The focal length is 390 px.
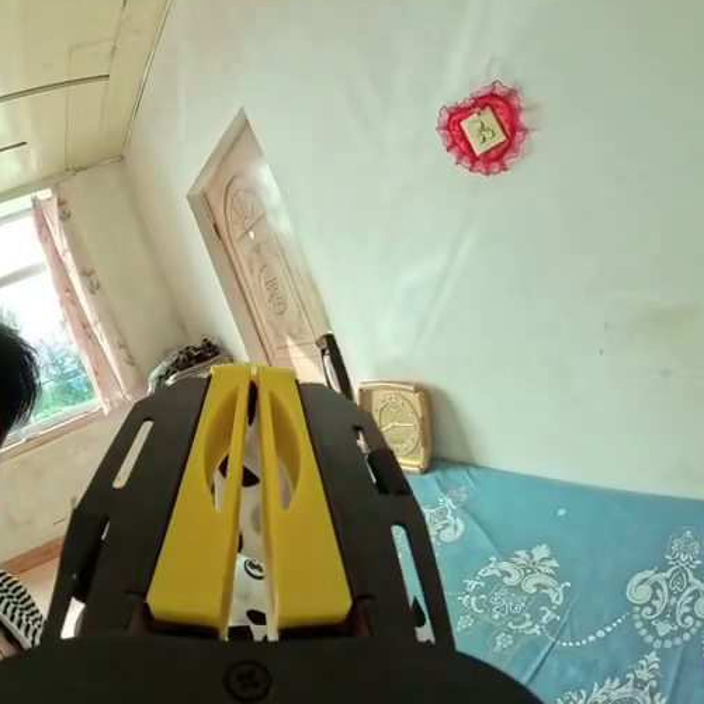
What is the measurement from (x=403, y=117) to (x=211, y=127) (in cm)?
134.4

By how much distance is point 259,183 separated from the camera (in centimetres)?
198.9

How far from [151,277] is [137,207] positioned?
73.3 cm

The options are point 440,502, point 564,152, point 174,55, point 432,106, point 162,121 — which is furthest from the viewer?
point 162,121

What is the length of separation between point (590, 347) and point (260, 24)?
1.761 m

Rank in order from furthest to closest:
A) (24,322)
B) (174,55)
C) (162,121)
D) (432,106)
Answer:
(24,322) → (162,121) → (174,55) → (432,106)

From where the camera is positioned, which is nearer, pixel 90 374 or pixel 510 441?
pixel 510 441

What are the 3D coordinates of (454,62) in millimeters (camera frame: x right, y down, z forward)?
(341, -815, 963)

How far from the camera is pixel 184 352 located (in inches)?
109.58

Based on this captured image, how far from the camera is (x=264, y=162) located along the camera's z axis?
74.33 inches

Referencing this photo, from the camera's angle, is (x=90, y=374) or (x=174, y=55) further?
(x=90, y=374)

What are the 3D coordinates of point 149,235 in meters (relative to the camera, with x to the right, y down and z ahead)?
(-1.850, -1.141, 3.269)

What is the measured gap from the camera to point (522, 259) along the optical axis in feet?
3.565

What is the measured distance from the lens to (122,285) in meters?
3.118

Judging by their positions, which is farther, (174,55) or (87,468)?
(87,468)

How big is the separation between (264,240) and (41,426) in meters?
2.608

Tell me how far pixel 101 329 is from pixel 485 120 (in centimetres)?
322.2

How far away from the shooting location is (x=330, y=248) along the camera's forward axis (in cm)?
166.5

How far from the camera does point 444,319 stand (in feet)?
4.512

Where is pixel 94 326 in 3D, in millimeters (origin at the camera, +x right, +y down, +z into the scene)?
(-2198, -252, 2892)

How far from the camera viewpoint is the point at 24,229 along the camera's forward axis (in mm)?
2783

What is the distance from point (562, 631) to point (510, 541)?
0.344 metres

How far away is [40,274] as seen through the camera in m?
2.848
